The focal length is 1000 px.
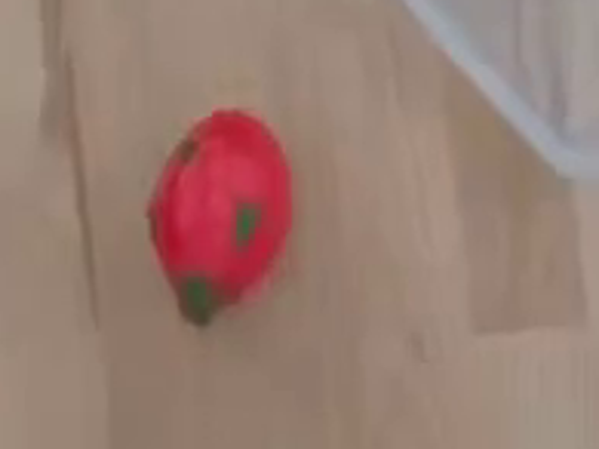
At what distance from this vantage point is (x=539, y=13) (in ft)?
1.318

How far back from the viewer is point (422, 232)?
39.4 cm

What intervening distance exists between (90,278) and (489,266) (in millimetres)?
152

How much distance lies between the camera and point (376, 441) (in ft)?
1.265

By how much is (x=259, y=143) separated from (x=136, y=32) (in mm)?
75

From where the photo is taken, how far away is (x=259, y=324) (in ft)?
1.289

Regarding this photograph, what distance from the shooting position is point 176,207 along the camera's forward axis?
14.04 inches

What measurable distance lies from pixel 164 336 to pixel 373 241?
8.7cm

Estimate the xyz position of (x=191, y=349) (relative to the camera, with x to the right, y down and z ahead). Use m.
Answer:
(-0.039, 0.048, 0.393)

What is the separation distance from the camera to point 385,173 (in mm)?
397

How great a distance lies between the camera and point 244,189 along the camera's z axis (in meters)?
0.356

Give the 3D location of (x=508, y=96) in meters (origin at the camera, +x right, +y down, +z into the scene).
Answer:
(0.074, -0.045, 0.347)

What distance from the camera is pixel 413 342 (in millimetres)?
389

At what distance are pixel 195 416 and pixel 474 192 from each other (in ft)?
0.457

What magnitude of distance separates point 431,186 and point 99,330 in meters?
0.138

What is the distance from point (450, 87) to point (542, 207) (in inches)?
2.37

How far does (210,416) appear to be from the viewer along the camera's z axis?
0.390 metres

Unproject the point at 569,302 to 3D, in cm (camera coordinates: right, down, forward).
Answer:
(10.9, 3.1, 38.8)
